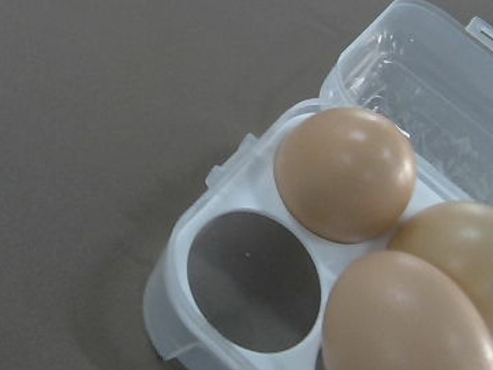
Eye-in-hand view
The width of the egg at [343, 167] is 4 cm.
